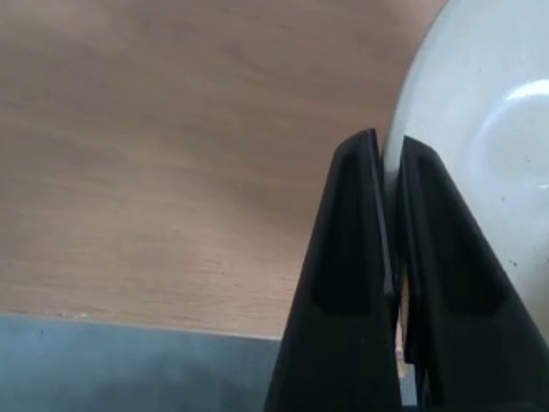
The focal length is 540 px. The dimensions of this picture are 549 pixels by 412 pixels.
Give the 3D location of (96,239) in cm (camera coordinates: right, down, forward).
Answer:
(-5.5, 1.0, 17.9)

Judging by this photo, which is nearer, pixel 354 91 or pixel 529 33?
pixel 529 33

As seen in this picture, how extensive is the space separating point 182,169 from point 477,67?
10.5 cm

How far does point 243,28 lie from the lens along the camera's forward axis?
214mm

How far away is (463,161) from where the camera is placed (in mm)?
148

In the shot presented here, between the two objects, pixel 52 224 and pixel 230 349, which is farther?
pixel 230 349

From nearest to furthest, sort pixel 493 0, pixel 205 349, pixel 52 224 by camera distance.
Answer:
pixel 493 0
pixel 52 224
pixel 205 349

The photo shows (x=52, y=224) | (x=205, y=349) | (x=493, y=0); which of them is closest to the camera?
(x=493, y=0)

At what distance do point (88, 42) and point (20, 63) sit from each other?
2.3 centimetres

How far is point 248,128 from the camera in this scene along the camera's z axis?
204 millimetres

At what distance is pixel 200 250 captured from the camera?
0.613 feet

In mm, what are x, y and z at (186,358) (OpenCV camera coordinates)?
(-144, 251, 933)

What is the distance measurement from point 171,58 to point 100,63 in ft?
0.080

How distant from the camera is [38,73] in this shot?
7.36 inches

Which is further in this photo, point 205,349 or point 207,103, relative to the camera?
point 205,349

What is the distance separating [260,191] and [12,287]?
0.082 metres

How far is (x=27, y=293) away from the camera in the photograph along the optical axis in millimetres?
170

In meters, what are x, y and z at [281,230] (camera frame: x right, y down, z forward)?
(0.003, 0.009, 0.197)

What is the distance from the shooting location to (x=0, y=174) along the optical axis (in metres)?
0.176

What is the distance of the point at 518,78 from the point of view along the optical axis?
142 mm

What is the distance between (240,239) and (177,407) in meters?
0.804

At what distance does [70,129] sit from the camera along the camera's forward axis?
0.607 ft

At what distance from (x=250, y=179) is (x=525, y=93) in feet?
0.323
